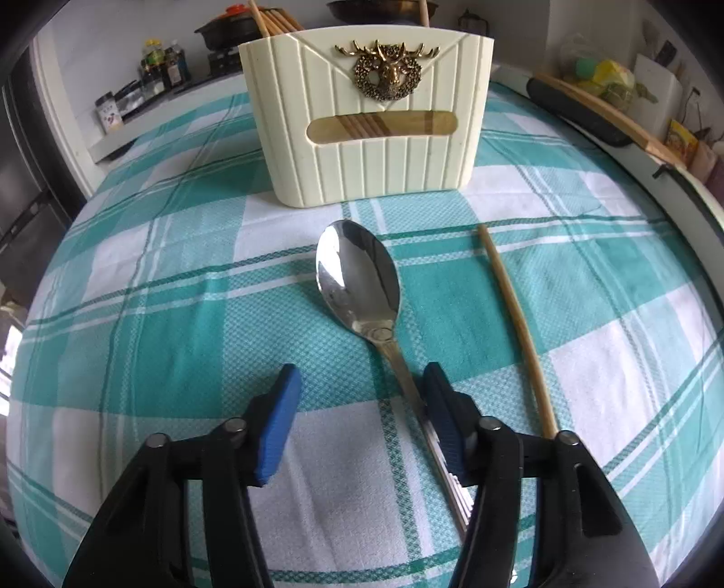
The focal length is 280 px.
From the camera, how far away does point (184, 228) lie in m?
0.194

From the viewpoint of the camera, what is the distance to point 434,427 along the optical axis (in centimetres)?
9.8

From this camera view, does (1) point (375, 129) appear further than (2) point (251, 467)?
Yes

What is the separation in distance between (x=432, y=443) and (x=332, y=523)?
0.055 metres

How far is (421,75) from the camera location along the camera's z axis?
0.121m

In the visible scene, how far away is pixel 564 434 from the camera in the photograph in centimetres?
6.3

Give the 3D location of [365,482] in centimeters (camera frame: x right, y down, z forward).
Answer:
(0.2, 7.5, 9.7)

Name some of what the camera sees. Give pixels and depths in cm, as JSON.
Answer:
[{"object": "steel spoon", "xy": [359, 276], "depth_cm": 13.6}, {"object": "cream utensil holder", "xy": [366, 117], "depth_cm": 14.3}, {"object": "single wooden chopstick", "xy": [516, 317], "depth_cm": 13.2}]

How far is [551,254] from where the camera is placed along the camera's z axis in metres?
0.162

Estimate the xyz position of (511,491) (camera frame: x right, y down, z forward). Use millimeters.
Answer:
(36, 46, 48)

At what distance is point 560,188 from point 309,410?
28.8cm

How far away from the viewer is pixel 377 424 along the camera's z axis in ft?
0.366

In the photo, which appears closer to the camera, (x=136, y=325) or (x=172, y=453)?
(x=172, y=453)

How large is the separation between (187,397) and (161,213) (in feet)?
0.637

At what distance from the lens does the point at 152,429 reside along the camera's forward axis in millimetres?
107

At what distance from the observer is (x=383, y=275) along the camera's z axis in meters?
0.139

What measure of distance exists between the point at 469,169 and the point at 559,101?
404 mm

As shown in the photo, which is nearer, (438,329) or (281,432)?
(281,432)
